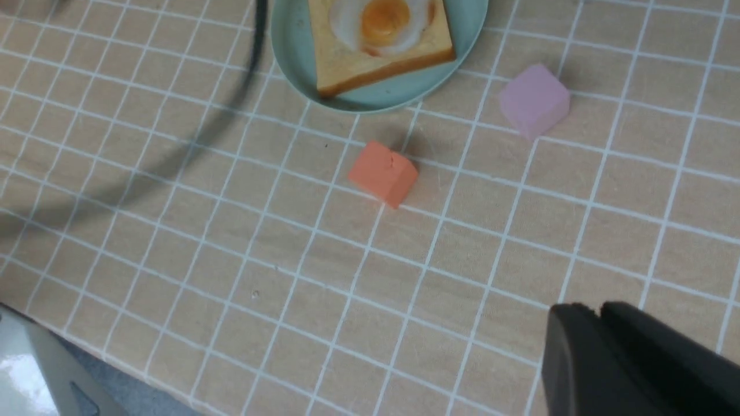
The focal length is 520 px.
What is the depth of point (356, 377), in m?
0.391
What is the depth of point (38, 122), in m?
0.545
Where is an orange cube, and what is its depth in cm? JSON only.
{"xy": [384, 174], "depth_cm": 38.4}
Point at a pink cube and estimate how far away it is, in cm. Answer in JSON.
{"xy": [535, 97], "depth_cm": 36.5}
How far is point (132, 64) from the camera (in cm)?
52.7
